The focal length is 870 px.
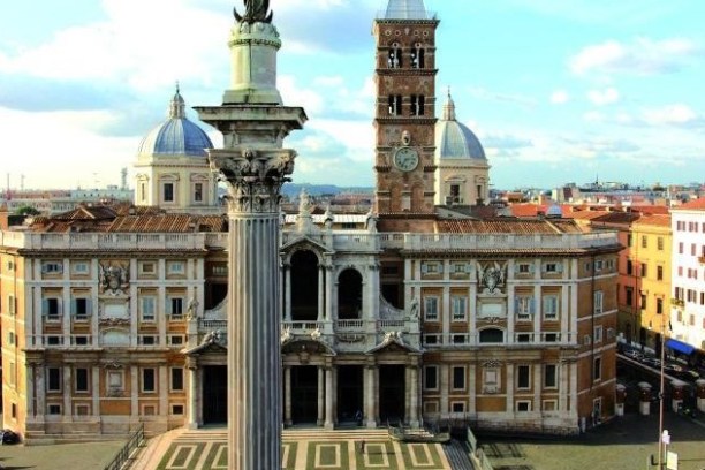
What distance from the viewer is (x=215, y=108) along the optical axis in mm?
19156

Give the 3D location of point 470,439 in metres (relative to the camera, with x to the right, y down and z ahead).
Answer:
(7.41, 12.82, 54.44)

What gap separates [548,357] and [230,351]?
142ft

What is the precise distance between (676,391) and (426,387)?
68.1ft

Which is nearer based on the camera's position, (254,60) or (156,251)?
(254,60)

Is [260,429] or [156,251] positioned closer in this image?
[260,429]

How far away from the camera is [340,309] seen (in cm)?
6041

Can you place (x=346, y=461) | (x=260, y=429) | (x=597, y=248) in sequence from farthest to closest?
(x=597, y=248) → (x=346, y=461) → (x=260, y=429)

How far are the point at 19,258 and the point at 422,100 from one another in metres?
31.2

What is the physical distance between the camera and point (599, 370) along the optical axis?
6294cm

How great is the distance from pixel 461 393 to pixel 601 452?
9.86 m

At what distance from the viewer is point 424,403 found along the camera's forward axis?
59000 mm

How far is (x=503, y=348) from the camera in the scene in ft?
193

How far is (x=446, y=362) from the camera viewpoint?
194 ft

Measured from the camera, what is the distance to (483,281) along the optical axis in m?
58.8

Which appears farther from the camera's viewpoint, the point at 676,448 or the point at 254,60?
the point at 676,448

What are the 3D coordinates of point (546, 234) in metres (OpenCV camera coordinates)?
(13.26, -0.04, 59.31)

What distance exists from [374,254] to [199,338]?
12706 millimetres

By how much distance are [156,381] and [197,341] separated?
4.54 meters

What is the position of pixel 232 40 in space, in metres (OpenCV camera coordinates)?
(-2.73, -4.40, 19.69)

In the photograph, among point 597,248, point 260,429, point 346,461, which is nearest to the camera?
point 260,429

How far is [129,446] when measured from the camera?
54469 mm

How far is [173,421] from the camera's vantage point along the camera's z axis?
5819 cm
